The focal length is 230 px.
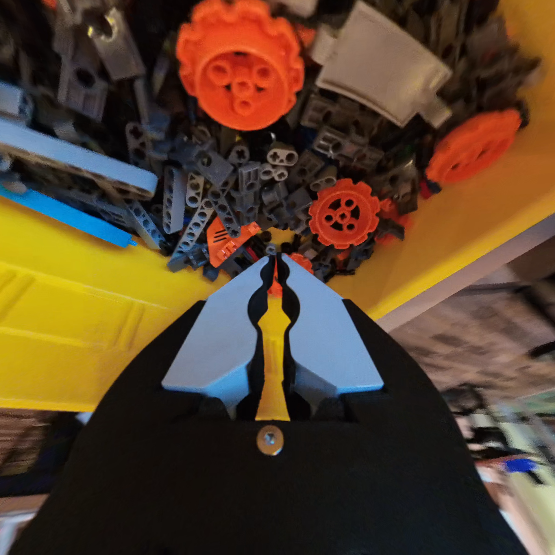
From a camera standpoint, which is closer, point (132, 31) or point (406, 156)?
point (132, 31)

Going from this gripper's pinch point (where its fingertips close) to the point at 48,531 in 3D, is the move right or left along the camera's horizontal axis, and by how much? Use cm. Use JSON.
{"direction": "left", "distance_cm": 4.0}

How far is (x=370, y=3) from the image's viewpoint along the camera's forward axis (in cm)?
8.1

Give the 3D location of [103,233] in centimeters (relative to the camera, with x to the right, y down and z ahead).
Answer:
(-8.7, -2.2, 11.6)

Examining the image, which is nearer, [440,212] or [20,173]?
[20,173]

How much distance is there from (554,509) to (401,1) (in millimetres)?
5224

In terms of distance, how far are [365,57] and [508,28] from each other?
0.201 ft

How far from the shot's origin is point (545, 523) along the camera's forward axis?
8.900ft

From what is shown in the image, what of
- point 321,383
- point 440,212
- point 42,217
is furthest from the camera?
point 440,212

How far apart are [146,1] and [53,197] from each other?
9.4 centimetres

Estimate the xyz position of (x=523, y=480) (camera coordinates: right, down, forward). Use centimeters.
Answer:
(299.4, 246.7, 283.3)

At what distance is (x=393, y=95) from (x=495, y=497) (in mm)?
4121

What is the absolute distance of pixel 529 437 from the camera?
10.539 feet

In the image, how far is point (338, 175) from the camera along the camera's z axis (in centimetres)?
13.3

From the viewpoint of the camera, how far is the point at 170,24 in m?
0.075

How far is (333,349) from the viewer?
7.5 centimetres

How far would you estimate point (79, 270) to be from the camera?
0.388 ft

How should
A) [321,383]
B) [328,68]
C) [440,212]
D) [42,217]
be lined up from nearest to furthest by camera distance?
[321,383]
[328,68]
[42,217]
[440,212]

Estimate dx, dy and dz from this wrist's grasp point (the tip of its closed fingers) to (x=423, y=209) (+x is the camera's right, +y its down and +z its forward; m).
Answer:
(0.097, -0.030, 0.000)

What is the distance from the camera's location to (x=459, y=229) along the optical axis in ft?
0.438

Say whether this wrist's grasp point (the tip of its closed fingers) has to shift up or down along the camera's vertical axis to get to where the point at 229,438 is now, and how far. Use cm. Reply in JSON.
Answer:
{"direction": "down", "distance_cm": 4.9}

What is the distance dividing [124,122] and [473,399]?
4.383 m

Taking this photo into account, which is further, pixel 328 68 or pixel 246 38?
pixel 328 68

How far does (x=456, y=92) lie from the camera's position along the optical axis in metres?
0.105

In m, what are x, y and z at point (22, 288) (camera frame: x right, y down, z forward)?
(-0.111, 0.005, 0.101)

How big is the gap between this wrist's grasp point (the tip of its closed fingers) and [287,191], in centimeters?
4.1
